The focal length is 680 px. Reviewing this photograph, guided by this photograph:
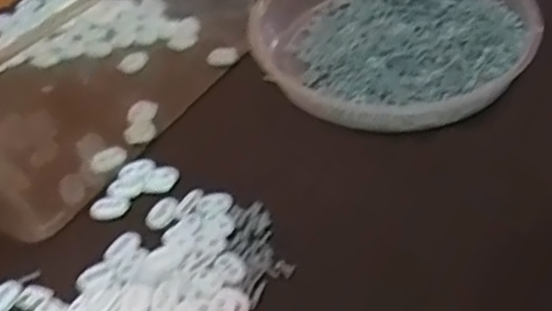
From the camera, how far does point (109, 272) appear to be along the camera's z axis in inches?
17.25

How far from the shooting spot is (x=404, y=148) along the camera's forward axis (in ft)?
1.657

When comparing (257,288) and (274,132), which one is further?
(274,132)

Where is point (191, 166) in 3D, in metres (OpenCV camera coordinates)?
(-0.058, 0.007, 0.500)

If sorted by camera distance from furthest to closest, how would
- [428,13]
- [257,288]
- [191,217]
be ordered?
[428,13]
[191,217]
[257,288]

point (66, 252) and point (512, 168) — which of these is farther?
point (512, 168)

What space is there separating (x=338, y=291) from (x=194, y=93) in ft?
0.706

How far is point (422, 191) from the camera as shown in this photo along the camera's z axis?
512 millimetres

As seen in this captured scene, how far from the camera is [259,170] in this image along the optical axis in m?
0.489

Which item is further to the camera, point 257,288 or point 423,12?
point 423,12

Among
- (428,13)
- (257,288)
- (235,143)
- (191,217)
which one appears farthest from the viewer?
(428,13)

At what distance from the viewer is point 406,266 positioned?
45.3cm

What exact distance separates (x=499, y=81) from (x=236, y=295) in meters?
0.247

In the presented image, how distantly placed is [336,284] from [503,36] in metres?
0.253

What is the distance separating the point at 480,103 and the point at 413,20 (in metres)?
0.135

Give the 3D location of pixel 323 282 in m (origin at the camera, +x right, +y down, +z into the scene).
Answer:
(0.030, 0.078, 0.429)

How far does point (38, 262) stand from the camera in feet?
1.509

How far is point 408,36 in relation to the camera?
566 millimetres

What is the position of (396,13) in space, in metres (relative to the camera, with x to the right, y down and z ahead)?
(0.109, -0.128, 0.600)

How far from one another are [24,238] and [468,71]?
13.19 inches

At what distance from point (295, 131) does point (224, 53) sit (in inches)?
4.51

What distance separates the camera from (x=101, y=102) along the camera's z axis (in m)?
0.565

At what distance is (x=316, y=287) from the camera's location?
427 mm
